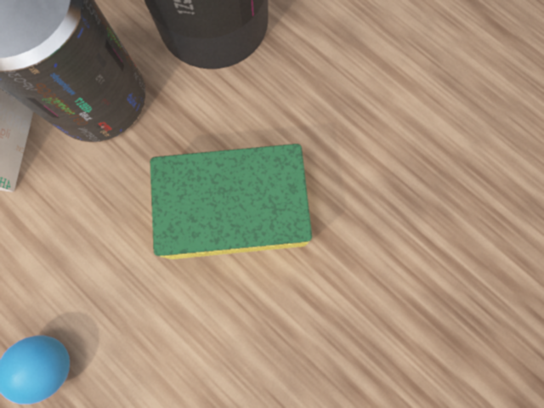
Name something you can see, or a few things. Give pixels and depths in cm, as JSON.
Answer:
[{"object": "sponge", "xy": [229, 201], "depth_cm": 25.1}]

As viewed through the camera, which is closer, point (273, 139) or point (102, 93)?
point (102, 93)

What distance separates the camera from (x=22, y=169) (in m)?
0.29

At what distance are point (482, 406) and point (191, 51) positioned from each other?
1.032 ft

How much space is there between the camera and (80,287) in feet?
0.91

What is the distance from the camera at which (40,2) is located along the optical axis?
197 mm

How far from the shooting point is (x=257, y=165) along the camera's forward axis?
0.26 meters

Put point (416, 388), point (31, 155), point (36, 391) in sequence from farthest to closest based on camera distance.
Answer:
point (31, 155) → point (416, 388) → point (36, 391)

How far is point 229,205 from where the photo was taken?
0.823 feet

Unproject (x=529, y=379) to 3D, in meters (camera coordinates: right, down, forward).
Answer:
(0.172, 0.117, 0.266)

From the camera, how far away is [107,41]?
23.1cm

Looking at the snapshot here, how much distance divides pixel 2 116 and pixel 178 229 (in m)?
0.15

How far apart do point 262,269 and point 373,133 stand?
13.1cm

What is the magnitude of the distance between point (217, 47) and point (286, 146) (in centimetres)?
9.1

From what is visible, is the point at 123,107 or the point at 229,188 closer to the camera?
the point at 229,188

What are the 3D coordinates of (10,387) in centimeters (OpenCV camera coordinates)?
(-15.1, 10.6, 23.0)

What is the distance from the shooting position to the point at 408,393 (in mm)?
265

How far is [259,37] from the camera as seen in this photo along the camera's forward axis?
304 mm
